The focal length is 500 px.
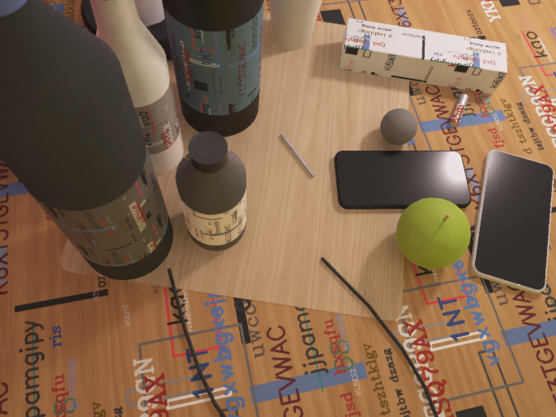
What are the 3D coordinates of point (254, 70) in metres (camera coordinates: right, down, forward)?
(-0.023, -0.134, 0.488)

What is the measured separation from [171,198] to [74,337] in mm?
161

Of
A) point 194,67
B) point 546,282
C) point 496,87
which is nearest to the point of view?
point 194,67

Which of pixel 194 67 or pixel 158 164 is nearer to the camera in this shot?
pixel 194 67

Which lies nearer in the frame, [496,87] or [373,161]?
[373,161]

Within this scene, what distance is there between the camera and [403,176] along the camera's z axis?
0.54 meters

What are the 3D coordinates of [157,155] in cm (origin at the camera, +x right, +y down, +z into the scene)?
(-12.0, -5.2, 49.8)

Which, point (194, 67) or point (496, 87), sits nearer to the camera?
point (194, 67)

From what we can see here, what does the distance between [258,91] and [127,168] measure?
9.37 inches

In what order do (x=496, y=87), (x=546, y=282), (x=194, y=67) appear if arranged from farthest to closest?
(x=496, y=87), (x=546, y=282), (x=194, y=67)

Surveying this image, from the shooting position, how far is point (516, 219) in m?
0.53

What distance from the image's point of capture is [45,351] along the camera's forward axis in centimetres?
44.6

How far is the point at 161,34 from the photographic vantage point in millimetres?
567

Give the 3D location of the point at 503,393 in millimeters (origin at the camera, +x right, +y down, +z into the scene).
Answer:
(206, 169, 455)

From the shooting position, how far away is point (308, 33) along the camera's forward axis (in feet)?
1.96

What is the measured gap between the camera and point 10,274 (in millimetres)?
474

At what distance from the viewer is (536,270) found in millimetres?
501

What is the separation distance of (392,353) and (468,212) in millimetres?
177

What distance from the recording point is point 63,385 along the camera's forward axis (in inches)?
17.10

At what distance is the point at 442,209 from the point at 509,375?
6.55 inches

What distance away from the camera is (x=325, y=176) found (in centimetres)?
54.1

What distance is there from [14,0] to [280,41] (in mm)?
417

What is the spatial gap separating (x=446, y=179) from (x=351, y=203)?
110mm
